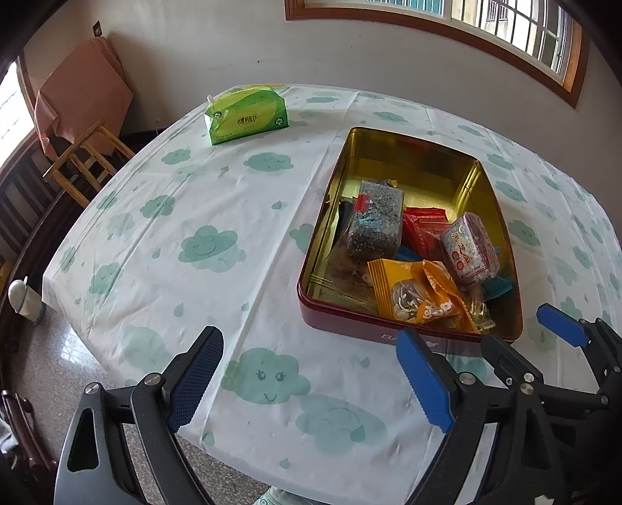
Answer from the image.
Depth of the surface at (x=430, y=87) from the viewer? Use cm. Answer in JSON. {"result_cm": 80.0}
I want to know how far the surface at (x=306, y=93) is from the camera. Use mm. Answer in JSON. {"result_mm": 464}
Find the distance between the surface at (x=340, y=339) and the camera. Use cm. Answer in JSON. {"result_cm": 17.9}
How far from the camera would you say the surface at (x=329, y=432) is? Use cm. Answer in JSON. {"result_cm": 14.1}
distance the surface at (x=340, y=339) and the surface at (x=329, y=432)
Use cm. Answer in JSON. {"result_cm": 7.4}
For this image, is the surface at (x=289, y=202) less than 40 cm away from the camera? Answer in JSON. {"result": true}
